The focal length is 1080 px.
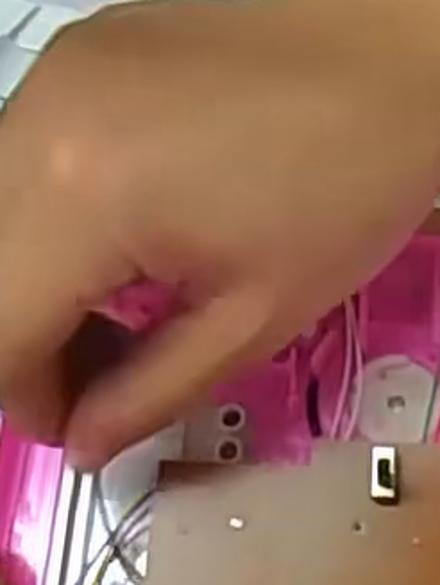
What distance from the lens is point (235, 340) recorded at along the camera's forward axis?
8.69 inches

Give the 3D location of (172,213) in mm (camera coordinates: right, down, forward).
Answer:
(-9, -14, 198)

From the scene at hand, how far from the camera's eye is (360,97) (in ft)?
0.687

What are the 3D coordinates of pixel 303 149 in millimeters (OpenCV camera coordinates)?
(16, -27, 204)

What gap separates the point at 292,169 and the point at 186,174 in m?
0.020

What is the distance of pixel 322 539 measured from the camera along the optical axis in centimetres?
26.1

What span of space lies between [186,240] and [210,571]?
0.098m

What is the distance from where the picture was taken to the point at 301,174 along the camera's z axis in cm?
20.3

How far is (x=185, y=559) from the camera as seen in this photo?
0.265 m

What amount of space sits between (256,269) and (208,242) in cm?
1.3

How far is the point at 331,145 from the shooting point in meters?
0.206

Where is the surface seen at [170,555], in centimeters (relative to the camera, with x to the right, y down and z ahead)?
(-1.1, 6.2, 26.6)

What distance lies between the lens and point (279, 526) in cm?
26.4

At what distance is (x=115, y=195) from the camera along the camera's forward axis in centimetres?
19.6

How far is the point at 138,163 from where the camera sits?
7.73 inches
